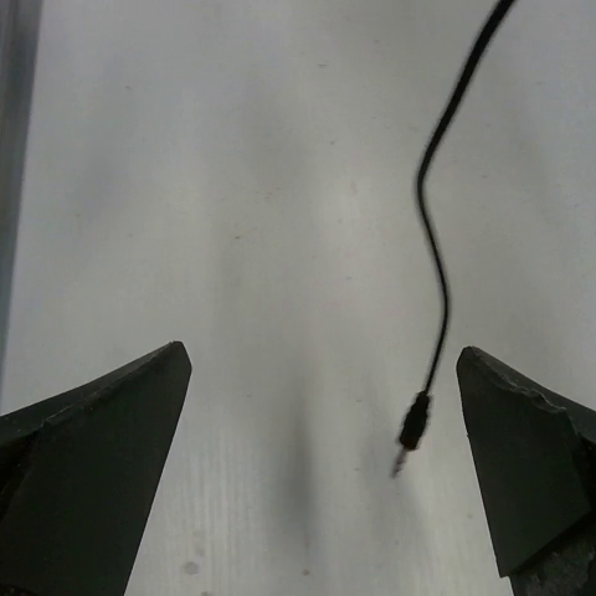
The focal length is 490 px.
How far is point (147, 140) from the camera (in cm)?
31.9
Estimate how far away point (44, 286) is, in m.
0.283
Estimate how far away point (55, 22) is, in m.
0.358
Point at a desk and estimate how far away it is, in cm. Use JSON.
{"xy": [193, 186], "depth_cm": 30.5}
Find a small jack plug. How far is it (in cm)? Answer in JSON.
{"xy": [410, 428], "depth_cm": 25.2}
